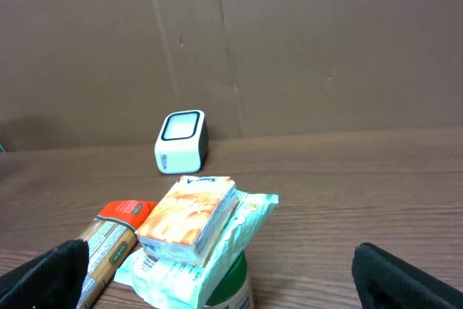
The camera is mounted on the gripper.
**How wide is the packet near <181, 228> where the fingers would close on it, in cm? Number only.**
5

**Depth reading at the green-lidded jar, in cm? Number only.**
21

